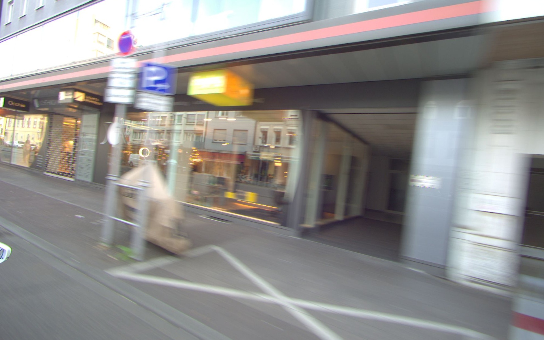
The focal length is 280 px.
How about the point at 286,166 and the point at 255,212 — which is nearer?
the point at 255,212

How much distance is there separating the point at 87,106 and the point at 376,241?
10.6 meters

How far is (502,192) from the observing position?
4615 millimetres

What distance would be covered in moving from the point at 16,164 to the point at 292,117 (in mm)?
17714

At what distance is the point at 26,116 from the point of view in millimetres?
16530

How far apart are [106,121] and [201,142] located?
20.2 feet

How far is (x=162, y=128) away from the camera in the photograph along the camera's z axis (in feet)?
47.7

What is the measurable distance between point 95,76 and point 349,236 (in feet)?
28.2

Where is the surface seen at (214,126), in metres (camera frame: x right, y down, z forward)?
(-2.44, -2.05, 11.56)

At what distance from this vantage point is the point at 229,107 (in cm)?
776

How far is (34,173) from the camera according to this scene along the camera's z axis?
14.3m

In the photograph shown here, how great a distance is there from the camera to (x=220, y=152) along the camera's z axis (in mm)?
18381

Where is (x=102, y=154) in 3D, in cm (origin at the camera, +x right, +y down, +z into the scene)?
(-683, -90, 1115)

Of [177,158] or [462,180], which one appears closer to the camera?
[462,180]

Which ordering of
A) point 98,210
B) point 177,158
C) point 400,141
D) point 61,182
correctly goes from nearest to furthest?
point 98,210 → point 177,158 → point 400,141 → point 61,182

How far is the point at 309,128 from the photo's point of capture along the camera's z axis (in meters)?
6.60

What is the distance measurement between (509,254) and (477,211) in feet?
2.50

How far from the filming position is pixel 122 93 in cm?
449

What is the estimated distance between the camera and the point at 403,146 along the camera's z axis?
11.0m

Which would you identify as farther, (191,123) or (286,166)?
(286,166)

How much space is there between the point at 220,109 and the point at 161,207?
14.4 feet

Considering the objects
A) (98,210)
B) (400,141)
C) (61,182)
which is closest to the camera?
(98,210)

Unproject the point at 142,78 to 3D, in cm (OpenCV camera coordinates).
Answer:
(-189, -138, 405)
